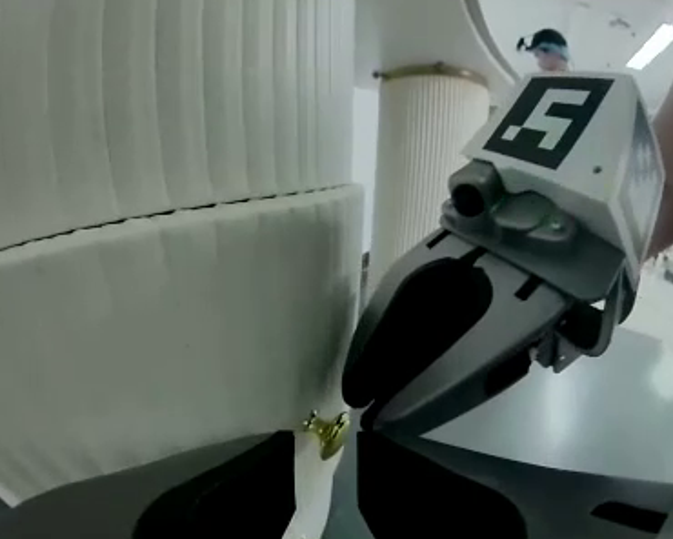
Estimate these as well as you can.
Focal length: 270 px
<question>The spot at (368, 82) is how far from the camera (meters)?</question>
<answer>I'd estimate 0.74 m.</answer>
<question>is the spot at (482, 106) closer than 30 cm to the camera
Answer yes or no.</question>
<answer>no</answer>
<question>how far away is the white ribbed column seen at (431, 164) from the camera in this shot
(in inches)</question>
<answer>It's 27 in away.</answer>
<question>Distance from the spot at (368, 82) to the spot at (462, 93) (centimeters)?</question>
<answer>Best guess: 28 cm.</answer>
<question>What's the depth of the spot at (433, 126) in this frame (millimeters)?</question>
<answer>It's 645 mm away.</answer>
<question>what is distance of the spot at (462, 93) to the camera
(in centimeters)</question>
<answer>Close to 60 cm.</answer>
